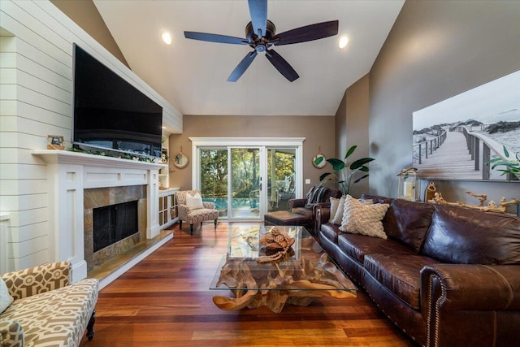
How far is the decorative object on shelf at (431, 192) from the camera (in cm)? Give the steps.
Edges: (433, 182), (426, 202)
Physical size ≈ 26.7 cm
Apparent size = √((433 − 426)² + (202 − 182)²) = 21 px
Focal length ≈ 200 px
Distance from the camera = focal length × physical size / apparent size = 200 × 26.7 / 21 = 254.3 cm
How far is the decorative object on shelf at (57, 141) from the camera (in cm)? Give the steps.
Edges: (46, 145), (65, 145)
Physical size ≈ 17.4 cm
Apparent size = 65 − 46 = 19 px
Distance from the camera = focal length × physical size / apparent size = 200 × 17.4 / 19 = 183.2 cm
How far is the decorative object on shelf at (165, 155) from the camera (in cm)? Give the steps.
Edges: (165, 148), (164, 163)
Physical size ≈ 37.6 cm
Apparent size = √((165 − 164)² + (163 − 148)²) = 15 px
Distance from the camera = focal length × physical size / apparent size = 200 × 37.6 / 15 = 501.3 cm
